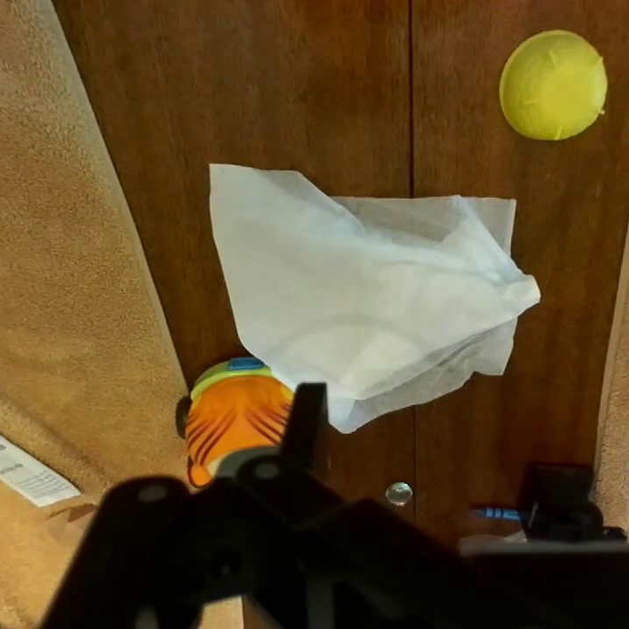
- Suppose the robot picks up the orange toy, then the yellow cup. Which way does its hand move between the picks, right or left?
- right
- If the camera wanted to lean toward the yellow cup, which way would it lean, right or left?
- right
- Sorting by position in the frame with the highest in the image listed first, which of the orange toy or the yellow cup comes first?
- the yellow cup
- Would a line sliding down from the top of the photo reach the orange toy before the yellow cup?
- no
